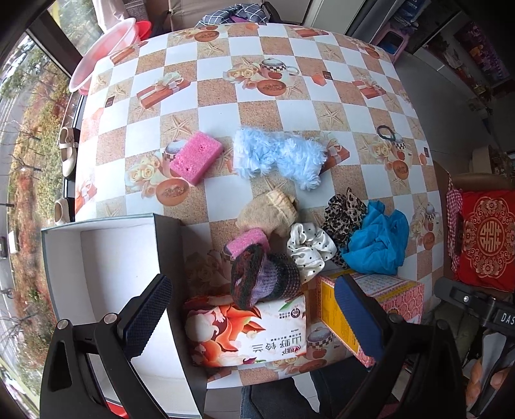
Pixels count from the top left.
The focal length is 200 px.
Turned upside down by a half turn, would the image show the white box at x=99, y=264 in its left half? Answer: No
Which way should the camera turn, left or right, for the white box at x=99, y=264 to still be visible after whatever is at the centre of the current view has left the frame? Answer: Left
